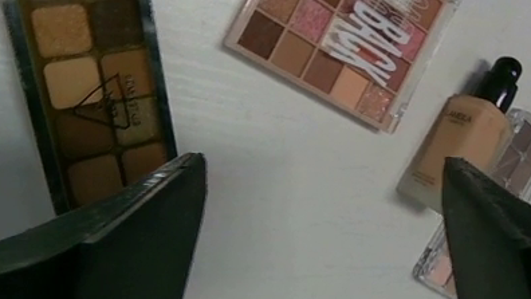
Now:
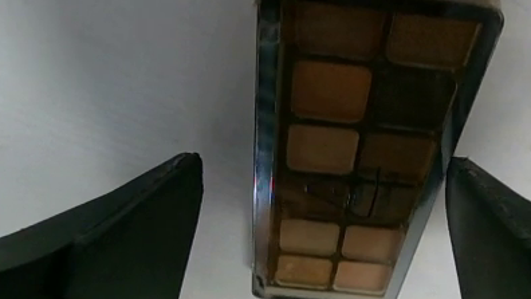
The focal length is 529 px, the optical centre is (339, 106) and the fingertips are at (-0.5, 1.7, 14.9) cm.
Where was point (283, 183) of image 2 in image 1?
[56, 118]
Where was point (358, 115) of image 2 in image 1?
[88, 45]
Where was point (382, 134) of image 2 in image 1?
[111, 55]
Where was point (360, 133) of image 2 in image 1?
[95, 59]
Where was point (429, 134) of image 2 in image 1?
[141, 47]
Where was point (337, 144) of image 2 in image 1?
[82, 74]
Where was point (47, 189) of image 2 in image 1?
out of view
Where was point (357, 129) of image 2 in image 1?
[91, 56]
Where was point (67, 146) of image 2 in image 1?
out of view
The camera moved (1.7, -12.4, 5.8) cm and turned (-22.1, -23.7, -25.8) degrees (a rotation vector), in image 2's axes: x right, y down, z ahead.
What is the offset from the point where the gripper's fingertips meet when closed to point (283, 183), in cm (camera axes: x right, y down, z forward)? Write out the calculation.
In image 1: (56, 118)
Lens distortion: small
With the camera's turn undone = (56, 118) rotated by (22.1, 23.7, 25.8) degrees = (347, -158)
Parallax in y = -158 - 183 = -341 px
Pixels from centre = -158 - 106 = -264 px
Depth = (focal length * move down - pixels from centre * move ahead) / parallax = (529 * (-12.4) - (-264) * 5.8) / (-341) = (-6559.6 - (-1531.2)) / (-341) = -5028.4 / (-341) = 14.7 cm
Right of the camera = (x - centre x) * depth / focal length = (283 - 339) * 14.7 / 529 = -1.6 cm
Down from the camera = (y - centre y) * depth / focal length = (183 - 106) * 14.7 / 529 = 2.1 cm
From the fingertips = (right, down, depth) - fingertips = (-1.6, 2.1, 14.7) - (-0.5, 1.7, 14.9) = (-1.1, 0.4, -0.2) cm
Is that point where the fingertips would close? yes
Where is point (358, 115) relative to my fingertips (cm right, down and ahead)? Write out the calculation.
In image 1: (88, 45)
Lens distortion: small
With the camera's turn undone = (88, 45) rotated by (22.1, 23.7, 25.8) degrees = (402, -228)
Parallax in y = -228 - 115 = -343 px
Pixels from centre = -228 - 106 = -334 px
Depth = (focal length * move down - pixels from centre * move ahead) / parallax = (529 * (-12.4) - (-334) * 5.8) / (-343) = (-6559.6 - (-1937.2)) / (-343) = -4622.4 / (-343) = 13.5 cm
Right of the camera = (x - centre x) * depth / focal length = (358 - 339) * 13.5 / 529 = 0.5 cm
Down from the camera = (y - centre y) * depth / focal length = (115 - 106) * 13.5 / 529 = 0.2 cm
From the fingertips = (right, down, depth) - fingertips = (0.5, 0.2, 13.5) - (-0.5, 1.7, 14.9) = (1.0, -1.5, -1.4) cm
Is that point where the fingertips would close? no
